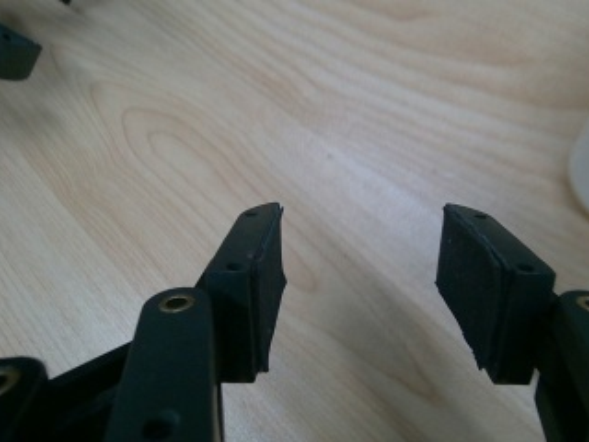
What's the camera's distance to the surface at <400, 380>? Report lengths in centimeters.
The camera is 11.7 cm from the surface at <400, 380>.
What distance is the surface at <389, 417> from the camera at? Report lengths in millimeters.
It's 113 mm away.
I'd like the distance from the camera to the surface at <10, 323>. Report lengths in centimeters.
15.1 cm, roughly.
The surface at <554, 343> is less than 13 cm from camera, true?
Yes
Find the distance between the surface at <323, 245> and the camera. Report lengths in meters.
That's 0.140 m.
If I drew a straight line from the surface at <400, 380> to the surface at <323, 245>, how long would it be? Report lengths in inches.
They're about 2.0 in apart.
